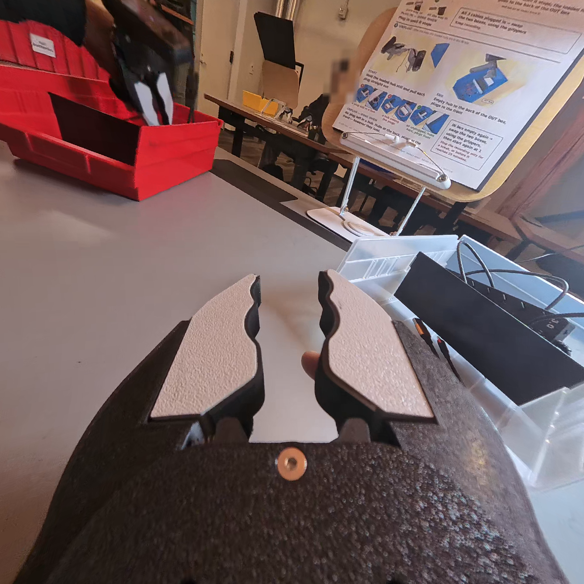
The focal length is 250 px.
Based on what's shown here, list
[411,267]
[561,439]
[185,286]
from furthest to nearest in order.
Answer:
[411,267], [185,286], [561,439]

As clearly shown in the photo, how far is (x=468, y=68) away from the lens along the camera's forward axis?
0.387 metres

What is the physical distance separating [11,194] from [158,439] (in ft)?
1.344

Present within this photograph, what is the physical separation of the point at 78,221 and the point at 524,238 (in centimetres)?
186.7

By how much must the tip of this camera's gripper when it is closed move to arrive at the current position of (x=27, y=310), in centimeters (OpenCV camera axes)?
(-20.5, 2.2, 4.6)

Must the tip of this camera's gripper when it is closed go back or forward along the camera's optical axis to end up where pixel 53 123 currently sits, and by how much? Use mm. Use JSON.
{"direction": "forward", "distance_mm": 248}

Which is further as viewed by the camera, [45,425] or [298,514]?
[45,425]

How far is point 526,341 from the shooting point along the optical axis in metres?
0.250

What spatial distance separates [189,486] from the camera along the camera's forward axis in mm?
46

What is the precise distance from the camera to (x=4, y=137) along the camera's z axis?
32.1 cm

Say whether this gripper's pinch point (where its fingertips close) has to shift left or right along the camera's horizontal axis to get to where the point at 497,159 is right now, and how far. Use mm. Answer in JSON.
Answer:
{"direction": "right", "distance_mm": 315}

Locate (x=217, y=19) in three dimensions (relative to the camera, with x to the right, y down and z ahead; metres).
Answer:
(-1.287, -4.669, 4.204)

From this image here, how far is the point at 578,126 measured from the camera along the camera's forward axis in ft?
5.545

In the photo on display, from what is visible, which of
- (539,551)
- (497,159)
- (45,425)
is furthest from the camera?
(497,159)

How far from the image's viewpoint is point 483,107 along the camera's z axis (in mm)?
381

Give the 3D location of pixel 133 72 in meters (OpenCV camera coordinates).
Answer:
(-0.243, -0.336, 0.375)

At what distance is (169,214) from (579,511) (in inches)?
21.31

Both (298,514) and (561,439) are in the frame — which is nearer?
(298,514)

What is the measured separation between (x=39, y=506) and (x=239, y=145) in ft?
9.135

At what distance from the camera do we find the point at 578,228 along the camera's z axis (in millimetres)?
1800

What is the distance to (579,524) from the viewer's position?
0.194m

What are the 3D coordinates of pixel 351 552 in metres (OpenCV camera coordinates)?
(0.009, 0.042, 0.039)

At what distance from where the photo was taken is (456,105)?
0.395 m

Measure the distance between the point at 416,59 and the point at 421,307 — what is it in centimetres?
42.4

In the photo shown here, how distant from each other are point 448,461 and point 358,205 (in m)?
2.759

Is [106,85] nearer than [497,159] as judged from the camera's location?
No

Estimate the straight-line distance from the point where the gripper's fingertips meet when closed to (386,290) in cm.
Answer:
24.1
